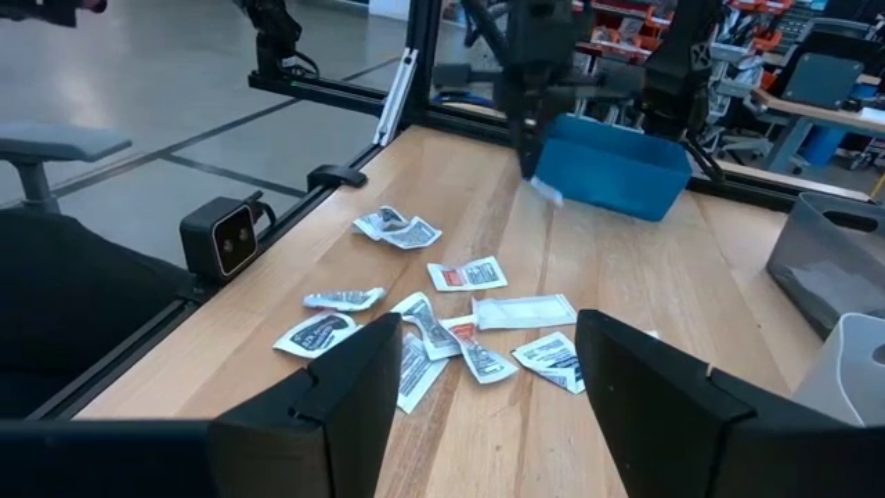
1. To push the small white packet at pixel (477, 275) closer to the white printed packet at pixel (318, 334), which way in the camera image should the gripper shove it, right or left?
Left.
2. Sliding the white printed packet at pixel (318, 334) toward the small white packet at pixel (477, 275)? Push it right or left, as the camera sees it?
Right.
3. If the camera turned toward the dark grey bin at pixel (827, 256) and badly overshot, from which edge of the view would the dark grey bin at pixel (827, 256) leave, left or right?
Left.
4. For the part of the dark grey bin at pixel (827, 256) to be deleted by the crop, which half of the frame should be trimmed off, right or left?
Right.
